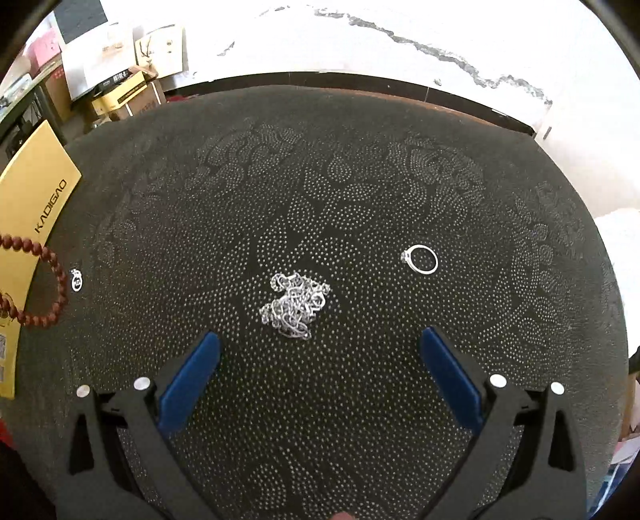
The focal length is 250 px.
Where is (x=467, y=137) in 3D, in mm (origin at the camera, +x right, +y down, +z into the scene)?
(153, -130, 199)

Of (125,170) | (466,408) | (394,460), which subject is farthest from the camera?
(125,170)

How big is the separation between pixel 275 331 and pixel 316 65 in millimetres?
1443

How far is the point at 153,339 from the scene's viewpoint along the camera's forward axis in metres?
0.107

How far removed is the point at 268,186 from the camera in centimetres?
15.6

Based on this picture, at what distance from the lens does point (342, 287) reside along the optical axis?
0.405 ft

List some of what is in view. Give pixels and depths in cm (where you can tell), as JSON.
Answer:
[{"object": "silver ring", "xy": [421, 259]}, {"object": "small silver earring", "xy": [76, 279]}, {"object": "tangled silver chain", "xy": [294, 306]}, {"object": "box", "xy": [36, 192]}, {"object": "dark beaded mat", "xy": [360, 180], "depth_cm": 15.9}]

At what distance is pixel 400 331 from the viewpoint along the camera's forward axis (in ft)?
0.368

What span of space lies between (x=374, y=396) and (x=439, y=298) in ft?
0.201

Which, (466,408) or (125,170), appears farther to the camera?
(125,170)

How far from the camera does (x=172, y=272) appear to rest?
127 millimetres

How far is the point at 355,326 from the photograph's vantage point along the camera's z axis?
11.3 centimetres

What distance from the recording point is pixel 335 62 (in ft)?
3.290

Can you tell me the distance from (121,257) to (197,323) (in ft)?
0.287

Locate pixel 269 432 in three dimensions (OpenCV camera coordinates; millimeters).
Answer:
(-24, 77, 89)

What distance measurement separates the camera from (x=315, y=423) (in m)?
0.092

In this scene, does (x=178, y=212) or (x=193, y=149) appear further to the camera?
(x=193, y=149)

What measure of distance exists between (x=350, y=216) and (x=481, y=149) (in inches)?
6.84
